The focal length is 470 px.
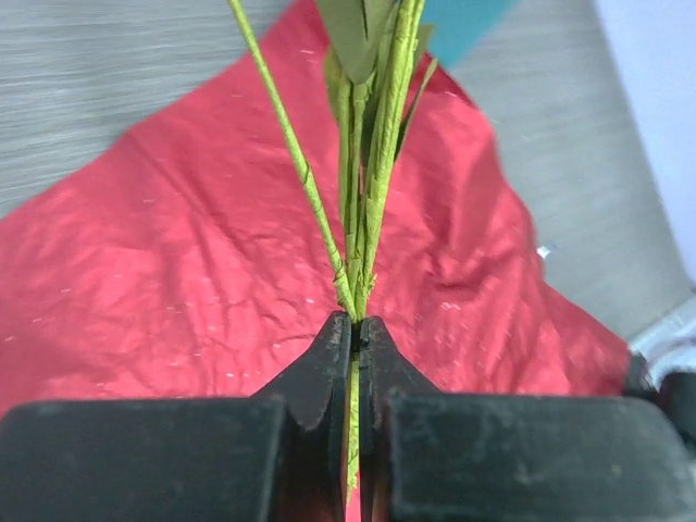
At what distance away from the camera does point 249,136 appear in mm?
415

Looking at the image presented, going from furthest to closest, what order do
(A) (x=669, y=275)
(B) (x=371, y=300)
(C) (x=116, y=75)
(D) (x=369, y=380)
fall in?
1. (A) (x=669, y=275)
2. (B) (x=371, y=300)
3. (C) (x=116, y=75)
4. (D) (x=369, y=380)

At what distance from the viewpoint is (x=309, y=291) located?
416 millimetres

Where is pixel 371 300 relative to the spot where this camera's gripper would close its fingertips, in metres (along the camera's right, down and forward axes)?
(0.021, 0.019, 0.293)

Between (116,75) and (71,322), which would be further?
(116,75)

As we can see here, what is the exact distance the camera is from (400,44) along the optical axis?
4.07 inches

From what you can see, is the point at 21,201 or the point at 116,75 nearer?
the point at 21,201

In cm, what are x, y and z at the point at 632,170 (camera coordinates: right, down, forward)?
(40.7, -13.0, 65.9)

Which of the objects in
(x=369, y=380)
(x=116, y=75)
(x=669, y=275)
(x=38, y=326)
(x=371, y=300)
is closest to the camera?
(x=369, y=380)

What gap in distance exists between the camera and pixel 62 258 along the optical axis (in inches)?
13.38

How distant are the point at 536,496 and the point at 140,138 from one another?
15.57 inches

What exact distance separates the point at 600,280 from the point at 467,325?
9.97 inches

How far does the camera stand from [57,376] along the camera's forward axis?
1.071 ft

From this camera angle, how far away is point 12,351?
1.043 ft

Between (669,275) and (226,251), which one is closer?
(226,251)

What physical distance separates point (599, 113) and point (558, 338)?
0.339m

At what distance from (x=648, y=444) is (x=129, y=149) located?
39.8 centimetres

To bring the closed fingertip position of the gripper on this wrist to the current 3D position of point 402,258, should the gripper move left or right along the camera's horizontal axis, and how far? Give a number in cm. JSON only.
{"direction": "right", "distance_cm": 5.2}

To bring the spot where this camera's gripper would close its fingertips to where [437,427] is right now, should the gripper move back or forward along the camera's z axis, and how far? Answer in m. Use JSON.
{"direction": "back", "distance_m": 0.117}

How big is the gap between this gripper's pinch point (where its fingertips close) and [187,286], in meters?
0.259

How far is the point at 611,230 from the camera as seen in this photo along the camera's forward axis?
2.030 feet

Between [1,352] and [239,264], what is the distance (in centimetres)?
17.1

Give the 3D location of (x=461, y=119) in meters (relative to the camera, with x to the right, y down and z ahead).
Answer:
(0.102, -0.127, 0.419)

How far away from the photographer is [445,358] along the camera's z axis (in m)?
0.452

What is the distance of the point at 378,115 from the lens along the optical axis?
0.111m

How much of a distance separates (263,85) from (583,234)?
0.432m

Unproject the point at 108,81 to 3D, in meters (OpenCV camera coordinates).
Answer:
(-0.189, -0.142, 0.373)
